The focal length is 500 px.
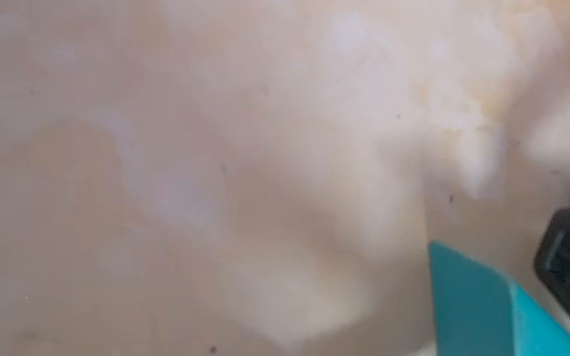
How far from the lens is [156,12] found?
0.295 feet

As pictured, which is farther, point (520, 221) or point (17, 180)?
point (520, 221)

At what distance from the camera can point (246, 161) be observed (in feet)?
0.315

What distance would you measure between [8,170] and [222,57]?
0.037 meters

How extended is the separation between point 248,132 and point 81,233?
1.23 inches

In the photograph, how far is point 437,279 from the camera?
105 millimetres

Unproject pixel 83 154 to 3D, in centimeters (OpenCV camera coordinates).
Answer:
(-3.2, -0.4, 9.1)

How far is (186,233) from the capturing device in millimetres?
95

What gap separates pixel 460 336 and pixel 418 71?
0.052 metres

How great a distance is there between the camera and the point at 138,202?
0.093 meters

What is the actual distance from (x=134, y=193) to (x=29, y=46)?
0.088 feet

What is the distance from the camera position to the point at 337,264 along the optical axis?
0.335 feet

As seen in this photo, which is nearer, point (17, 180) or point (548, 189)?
point (17, 180)

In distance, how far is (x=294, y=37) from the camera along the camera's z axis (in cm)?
9.5

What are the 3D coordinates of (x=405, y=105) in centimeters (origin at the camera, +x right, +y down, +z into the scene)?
(2.6, -1.4, 10.1)

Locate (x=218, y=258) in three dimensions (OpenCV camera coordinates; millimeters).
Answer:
(-11, 14, 97)

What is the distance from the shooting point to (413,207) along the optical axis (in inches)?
4.11

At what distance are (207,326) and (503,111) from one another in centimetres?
7.5

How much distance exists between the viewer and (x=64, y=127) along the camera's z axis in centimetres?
9.0
